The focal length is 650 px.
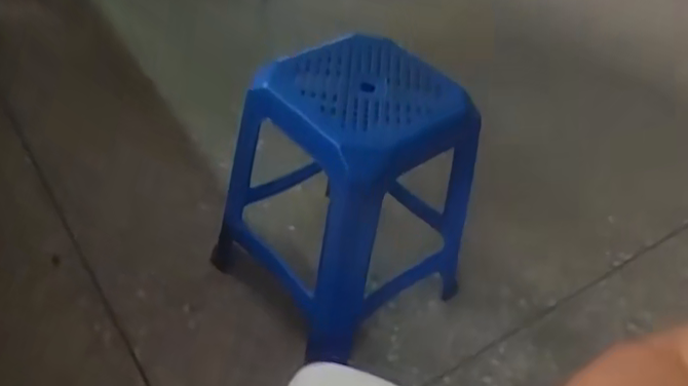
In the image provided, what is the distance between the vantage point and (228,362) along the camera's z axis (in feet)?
3.46

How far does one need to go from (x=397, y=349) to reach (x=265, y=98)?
1.597 feet

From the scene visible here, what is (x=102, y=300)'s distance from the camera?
1168 millimetres

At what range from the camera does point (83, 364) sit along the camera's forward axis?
42.30 inches

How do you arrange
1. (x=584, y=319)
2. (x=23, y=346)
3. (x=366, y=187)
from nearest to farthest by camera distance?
1. (x=366, y=187)
2. (x=23, y=346)
3. (x=584, y=319)

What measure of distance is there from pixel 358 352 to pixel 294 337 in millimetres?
118

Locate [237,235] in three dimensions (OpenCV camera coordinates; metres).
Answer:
(-0.192, 0.077, 1.169)

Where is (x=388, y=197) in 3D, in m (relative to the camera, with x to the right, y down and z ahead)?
(0.086, 0.009, 1.242)

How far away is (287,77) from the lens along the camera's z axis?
1.00m

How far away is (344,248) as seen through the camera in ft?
3.40

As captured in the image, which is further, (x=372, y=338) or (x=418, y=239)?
(x=418, y=239)

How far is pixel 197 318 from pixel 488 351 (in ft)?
1.69

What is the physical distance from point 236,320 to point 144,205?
39.6 centimetres

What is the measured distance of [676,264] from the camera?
139.3 centimetres

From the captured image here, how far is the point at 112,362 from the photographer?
1.07m

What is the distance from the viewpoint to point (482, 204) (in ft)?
4.42

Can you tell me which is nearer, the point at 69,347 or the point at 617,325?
the point at 69,347

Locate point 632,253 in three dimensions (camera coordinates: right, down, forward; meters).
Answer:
(0.603, 0.126, 1.354)

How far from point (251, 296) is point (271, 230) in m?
0.28

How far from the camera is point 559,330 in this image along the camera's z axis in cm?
124.7

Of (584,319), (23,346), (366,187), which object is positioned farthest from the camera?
(584,319)

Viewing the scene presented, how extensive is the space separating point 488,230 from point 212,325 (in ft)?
2.06
